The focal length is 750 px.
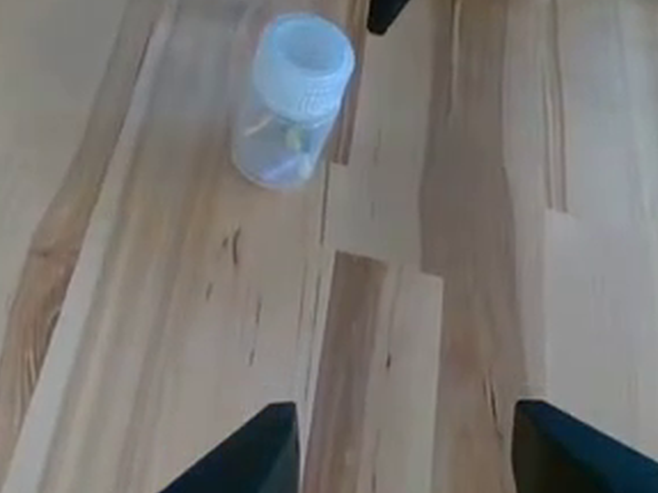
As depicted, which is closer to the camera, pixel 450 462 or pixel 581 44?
pixel 450 462

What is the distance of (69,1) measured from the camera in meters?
0.312

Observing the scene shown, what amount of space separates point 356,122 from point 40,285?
14.6 cm

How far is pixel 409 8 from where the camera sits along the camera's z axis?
36.7cm

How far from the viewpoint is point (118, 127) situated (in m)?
0.288

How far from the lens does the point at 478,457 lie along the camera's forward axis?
0.258 metres

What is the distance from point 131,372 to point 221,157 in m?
0.095

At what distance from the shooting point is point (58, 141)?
278mm

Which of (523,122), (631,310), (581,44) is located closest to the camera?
(631,310)

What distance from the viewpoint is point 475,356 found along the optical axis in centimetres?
27.9

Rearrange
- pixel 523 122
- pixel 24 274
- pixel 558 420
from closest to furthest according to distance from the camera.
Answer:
pixel 558 420, pixel 24 274, pixel 523 122

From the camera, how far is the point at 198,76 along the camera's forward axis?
1.019 feet

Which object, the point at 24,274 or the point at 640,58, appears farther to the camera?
the point at 640,58

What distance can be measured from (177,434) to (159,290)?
0.052 m

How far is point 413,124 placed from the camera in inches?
12.98

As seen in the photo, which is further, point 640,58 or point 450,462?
point 640,58

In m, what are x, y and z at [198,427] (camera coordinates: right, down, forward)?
(-0.042, 0.059, 0.237)

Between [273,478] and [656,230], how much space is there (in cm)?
30.4

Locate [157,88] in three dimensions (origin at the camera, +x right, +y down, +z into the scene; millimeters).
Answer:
(-68, -62, 302)

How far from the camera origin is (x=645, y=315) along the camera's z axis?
1.023ft

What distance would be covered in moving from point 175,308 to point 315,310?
5.0 centimetres

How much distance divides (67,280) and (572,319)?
0.194 m

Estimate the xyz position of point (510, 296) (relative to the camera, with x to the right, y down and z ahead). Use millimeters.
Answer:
(73, 21, 297)
